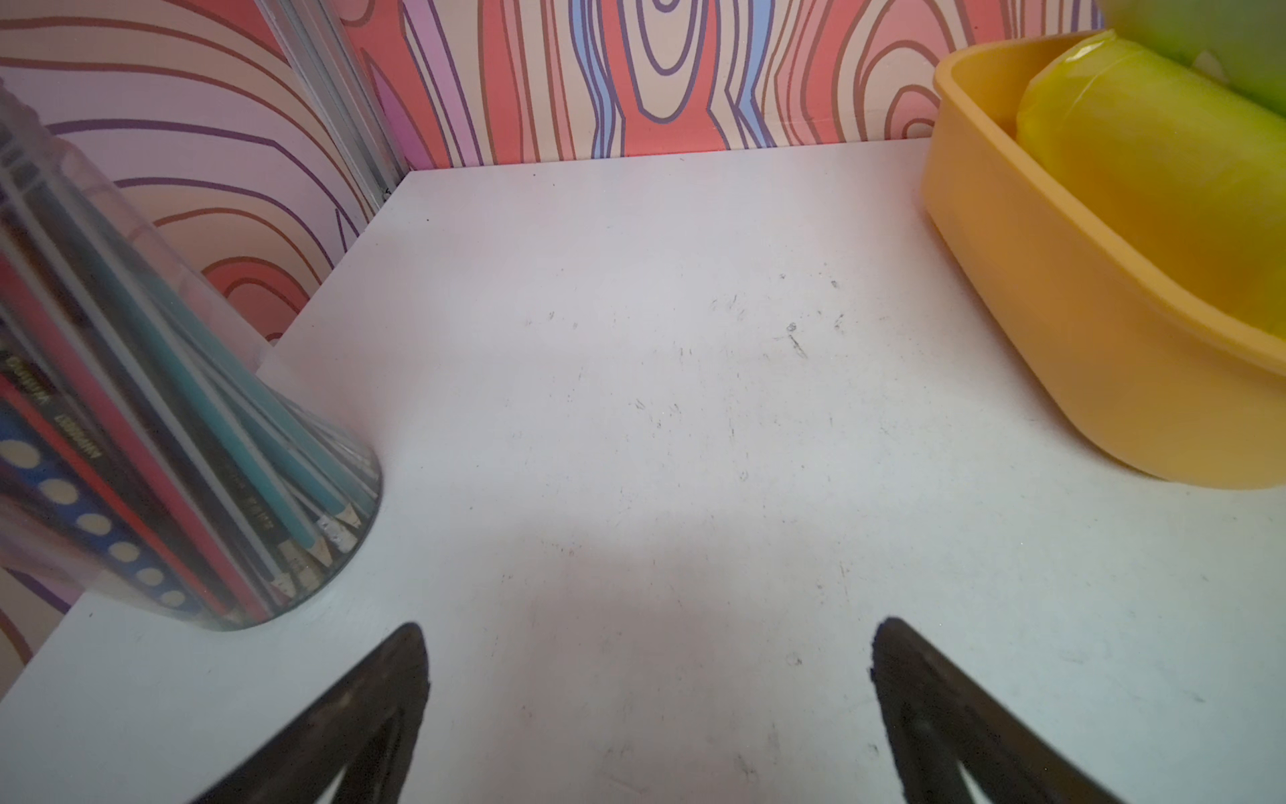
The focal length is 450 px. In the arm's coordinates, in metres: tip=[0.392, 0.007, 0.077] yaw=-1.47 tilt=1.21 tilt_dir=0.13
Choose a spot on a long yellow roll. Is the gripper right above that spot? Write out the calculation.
Long yellow roll: pixel (1159, 146)
Going straight down, the gripper lands at: (660, 710)
Error right in the image ≈ 0.182 m
Error up in the image ≈ 0.137 m
Image right, in the arm's axes = (cos(yaw), sin(yaw)) = (cos(-1.47), sin(-1.47)) = (0.101, -0.995)
Image up, in the arm's axes = (-sin(yaw), cos(yaw)) = (0.995, 0.101)
Move = error right × image right + error up × image up = 0.182 × (0.101, -0.995) + 0.137 × (0.995, 0.101) = (0.155, -0.167) m
Goal = tip + move = (0.392, 0.007) + (0.155, -0.167) = (0.547, -0.160) m
Length of the move = √(0.155² + (-0.167)²) = 0.228 m
Lined up (within 0.02 m)? 0.228 ≥ 0.02, so no
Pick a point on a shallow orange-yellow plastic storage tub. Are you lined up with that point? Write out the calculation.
Shallow orange-yellow plastic storage tub: pixel (1167, 378)
Going straight down, the gripper lands at: (660, 710)
Error right in the image ≈ 0.163 m
Error up in the image ≈ 0.070 m
Image right, in the arm's axes = (cos(yaw), sin(yaw)) = (cos(-1.47), sin(-1.47)) = (0.101, -0.995)
Image up, in the arm's axes = (-sin(yaw), cos(yaw)) = (0.995, 0.101)
Move = error right × image right + error up × image up = 0.163 × (0.101, -0.995) + 0.070 × (0.995, 0.101) = (0.086, -0.155) m
Goal = tip + move = (0.392, 0.007) + (0.086, -0.155) = (0.478, -0.148) m
Length of the move = √(0.086² + (-0.155)²) = 0.177 m
Lined up (within 0.02 m)? 0.177 ≥ 0.02, so no
